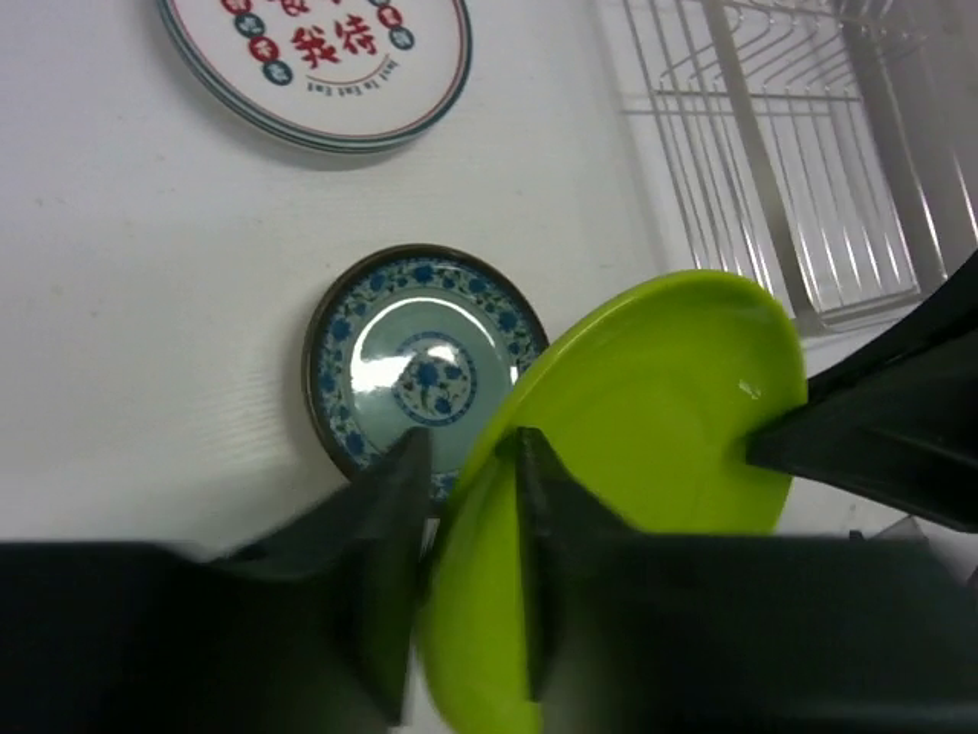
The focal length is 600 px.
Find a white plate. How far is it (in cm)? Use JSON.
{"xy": [324, 83], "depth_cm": 33.2}
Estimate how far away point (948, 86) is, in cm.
60.7
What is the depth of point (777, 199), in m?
0.368
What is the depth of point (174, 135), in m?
0.308
